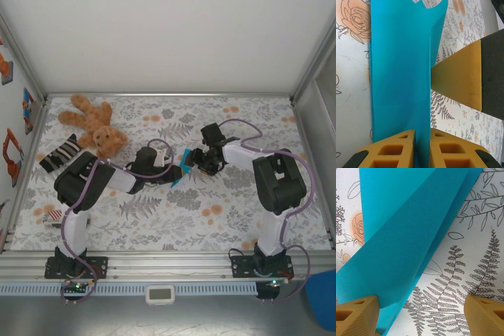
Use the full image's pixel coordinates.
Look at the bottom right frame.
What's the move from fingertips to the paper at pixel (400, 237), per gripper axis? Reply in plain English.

You'd move 0.5 inches left, 1.7 inches up and 0.2 inches forward.

